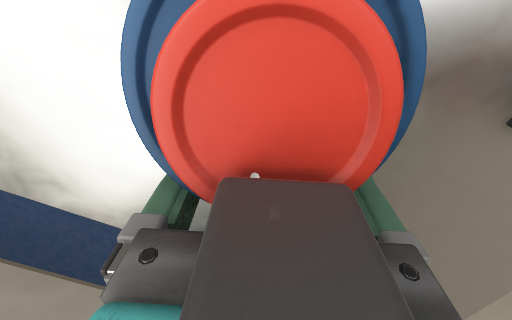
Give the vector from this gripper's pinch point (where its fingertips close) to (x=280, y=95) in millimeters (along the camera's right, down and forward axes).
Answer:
(-4, 10, -118)

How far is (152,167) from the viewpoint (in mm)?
220

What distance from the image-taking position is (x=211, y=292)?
3.0 cm

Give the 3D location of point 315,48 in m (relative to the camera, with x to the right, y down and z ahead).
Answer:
(0.012, -0.022, 0.044)

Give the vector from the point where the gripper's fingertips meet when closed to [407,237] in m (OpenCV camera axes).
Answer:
(0.043, 0.051, -0.091)

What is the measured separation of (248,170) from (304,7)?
3.6 centimetres

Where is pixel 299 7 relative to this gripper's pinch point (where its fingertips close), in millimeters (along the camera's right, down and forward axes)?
(-2, -4, -127)

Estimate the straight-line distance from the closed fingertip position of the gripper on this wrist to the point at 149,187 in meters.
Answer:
0.148

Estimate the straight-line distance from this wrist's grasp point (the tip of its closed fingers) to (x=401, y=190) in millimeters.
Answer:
163

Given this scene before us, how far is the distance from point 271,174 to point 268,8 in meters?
0.036

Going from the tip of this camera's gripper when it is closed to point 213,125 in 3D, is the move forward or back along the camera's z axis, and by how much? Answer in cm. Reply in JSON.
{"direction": "back", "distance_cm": 11.5}

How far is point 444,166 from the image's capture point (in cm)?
21.4

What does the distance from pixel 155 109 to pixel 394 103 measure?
0.169 feet

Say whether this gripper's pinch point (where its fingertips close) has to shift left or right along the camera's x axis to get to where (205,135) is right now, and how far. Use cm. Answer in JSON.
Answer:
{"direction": "left", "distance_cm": 2.2}

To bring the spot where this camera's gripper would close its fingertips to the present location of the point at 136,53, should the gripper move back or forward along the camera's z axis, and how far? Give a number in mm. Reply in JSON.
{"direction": "back", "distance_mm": 102}

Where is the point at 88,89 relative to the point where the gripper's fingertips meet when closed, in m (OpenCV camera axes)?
(-0.151, -0.036, 0.020)

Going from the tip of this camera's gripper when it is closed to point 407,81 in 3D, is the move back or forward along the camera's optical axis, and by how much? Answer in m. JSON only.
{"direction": "back", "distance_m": 0.100}

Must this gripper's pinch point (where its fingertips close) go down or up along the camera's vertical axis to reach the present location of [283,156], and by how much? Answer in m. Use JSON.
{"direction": "down", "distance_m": 0.023}

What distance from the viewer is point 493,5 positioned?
0.155 metres

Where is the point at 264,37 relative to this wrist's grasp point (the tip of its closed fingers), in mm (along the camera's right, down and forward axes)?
(-8, 0, -123)
